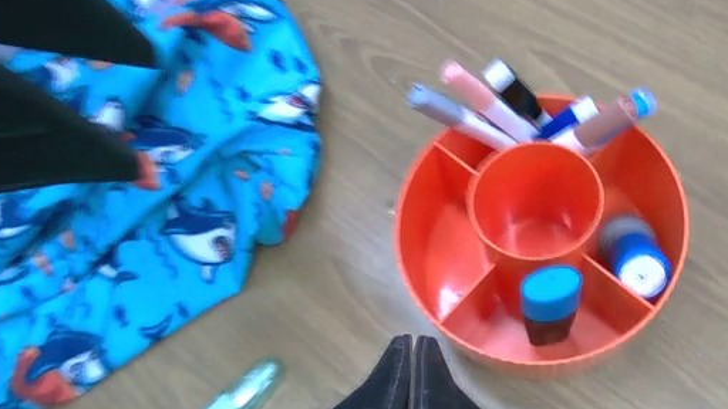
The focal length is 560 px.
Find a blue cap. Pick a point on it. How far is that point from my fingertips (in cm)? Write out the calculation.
Where the fingertips would meet: at (414, 350), depth ≈ 14.9 cm
Blue cap: at (552, 288), depth ≈ 23.4 cm
Ahead = object depth - fingertip depth = 23.4 - 14.9 = 8.5 cm
Right of the fingertips ≈ 5.4 cm
Down from the fingertips ≈ -1.5 cm
Distance = √(ahead² + right² + down²) = √(8.5² + 5.4² + (-1.5)²) = 10.2 cm
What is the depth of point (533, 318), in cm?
25.3
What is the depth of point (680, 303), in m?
0.354
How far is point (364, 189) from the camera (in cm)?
41.8
